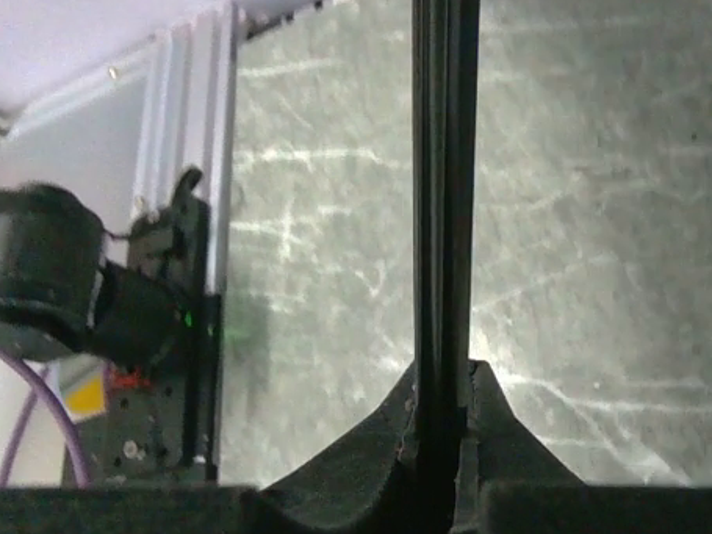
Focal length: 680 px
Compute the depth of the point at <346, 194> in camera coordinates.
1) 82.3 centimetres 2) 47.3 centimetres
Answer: 2)
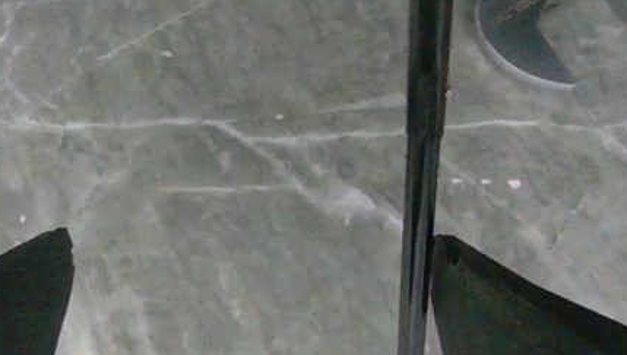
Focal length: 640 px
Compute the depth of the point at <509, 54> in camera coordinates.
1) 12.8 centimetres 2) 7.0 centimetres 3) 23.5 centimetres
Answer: 3)
